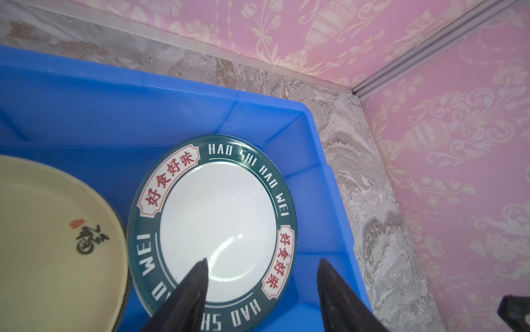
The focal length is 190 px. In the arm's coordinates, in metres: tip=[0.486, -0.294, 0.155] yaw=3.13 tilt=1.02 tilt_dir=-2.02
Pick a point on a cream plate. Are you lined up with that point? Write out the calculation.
Cream plate: at (43, 230)
Spot straight below the gripper: (187, 261)
Error right in the image ≈ -0.106 m
Error up in the image ≈ 0.022 m
Image right, in the arm's axes = (cos(yaw), sin(yaw)) = (cos(3.13), sin(3.13)) = (-1.000, 0.012)
Image up, in the arm's axes = (-sin(yaw), cos(yaw)) = (-0.012, -1.000)
Move = error right × image right + error up × image up = -0.106 × (-1.000, 0.012) + 0.022 × (-0.012, -1.000) = (0.106, -0.023) m
Target = tip + move = (0.486, -0.294) + (0.106, -0.023) = (0.592, -0.317) m
Distance to move = √(0.106² + (-0.023)²) = 0.108 m
Lined up (within 0.02 m)? 0.108 ≥ 0.02, so no
